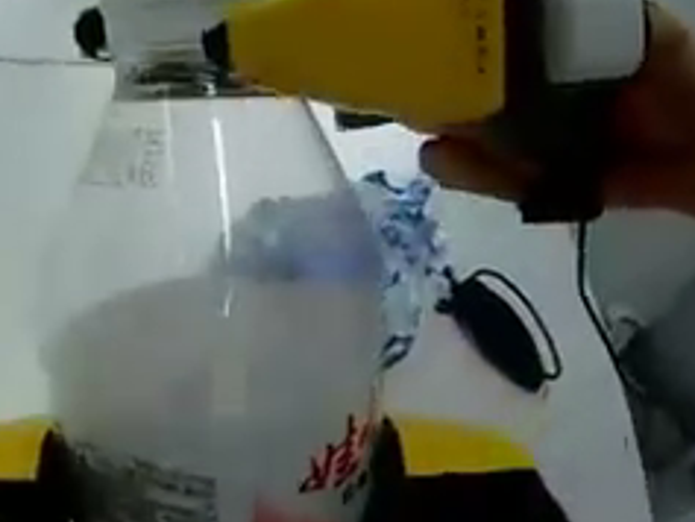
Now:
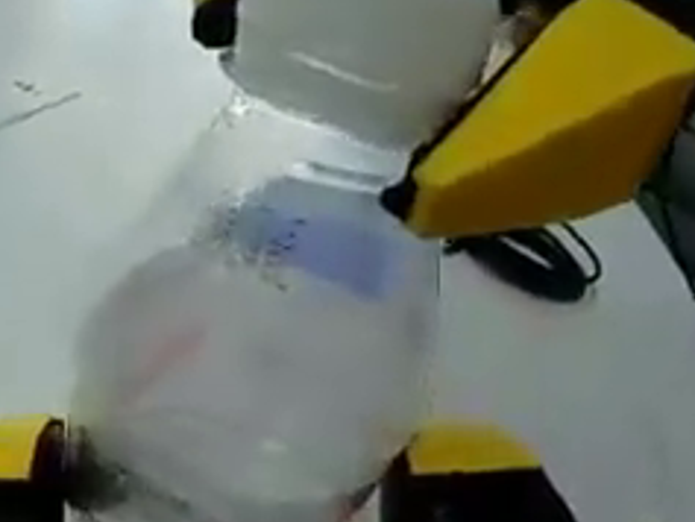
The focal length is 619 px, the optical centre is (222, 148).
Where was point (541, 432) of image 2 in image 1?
hidden
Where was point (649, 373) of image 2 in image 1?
[574, 472]
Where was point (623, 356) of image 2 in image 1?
[556, 449]
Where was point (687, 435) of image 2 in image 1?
out of view
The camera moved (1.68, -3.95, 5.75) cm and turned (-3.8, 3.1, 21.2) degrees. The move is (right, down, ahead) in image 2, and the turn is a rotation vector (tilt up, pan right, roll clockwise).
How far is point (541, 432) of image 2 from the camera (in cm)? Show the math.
In image 1: hidden, so can't triangulate
Depth by eye: about 24.2 cm
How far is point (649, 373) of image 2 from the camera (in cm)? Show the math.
In image 1: (574, 472)
Lens distortion: too large to triangulate
Depth by eye: about 29.8 cm
